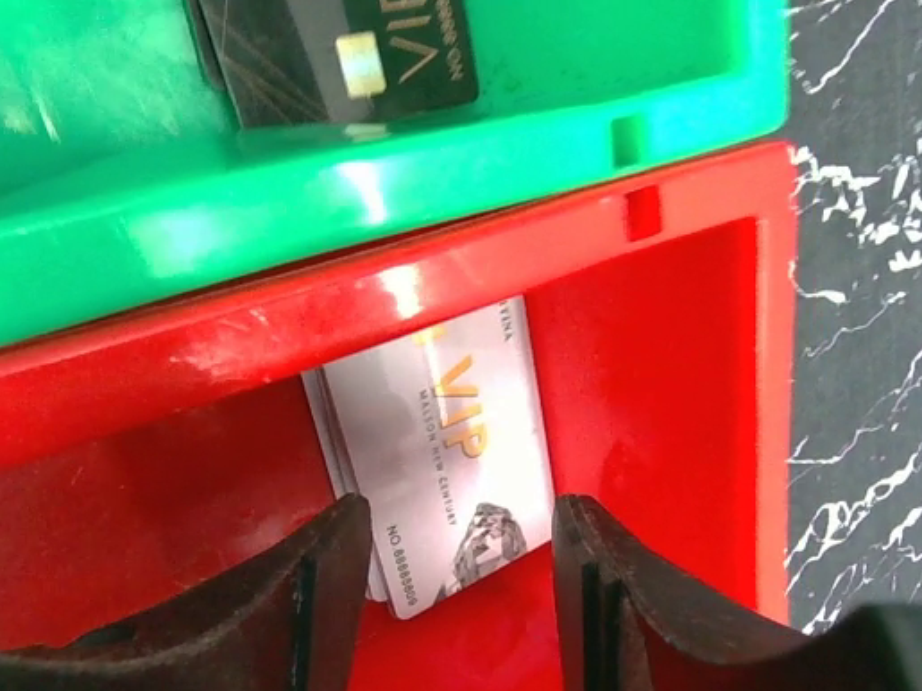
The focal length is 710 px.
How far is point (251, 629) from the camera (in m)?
0.080
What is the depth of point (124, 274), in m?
0.068
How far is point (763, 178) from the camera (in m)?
0.110
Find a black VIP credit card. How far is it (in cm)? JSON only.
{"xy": [296, 54], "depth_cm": 13.6}
